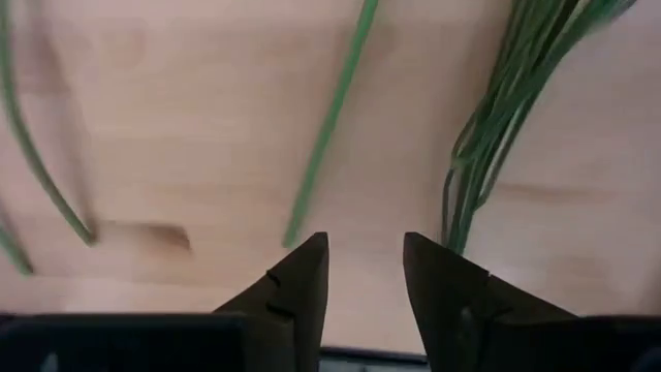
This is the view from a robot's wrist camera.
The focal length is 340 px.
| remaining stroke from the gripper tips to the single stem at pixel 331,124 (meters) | 0.037 |
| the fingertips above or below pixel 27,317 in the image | above |
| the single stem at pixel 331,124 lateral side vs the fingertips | left |
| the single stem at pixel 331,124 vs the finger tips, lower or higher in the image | higher |
